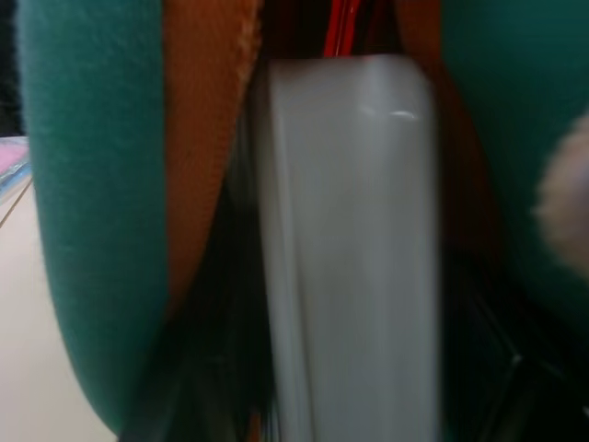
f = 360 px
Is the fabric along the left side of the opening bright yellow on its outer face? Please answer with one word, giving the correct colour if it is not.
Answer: Green.
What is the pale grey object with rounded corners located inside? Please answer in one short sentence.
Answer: It is inside a green fabric bag or pouch with a brown inner edge.
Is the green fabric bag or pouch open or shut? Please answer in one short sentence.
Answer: The green fabric bag or pouch is open.
Please give distance of the spot at pixel 191,168 from the spot located at 349,239.
Answer: Roughly 26 millimetres
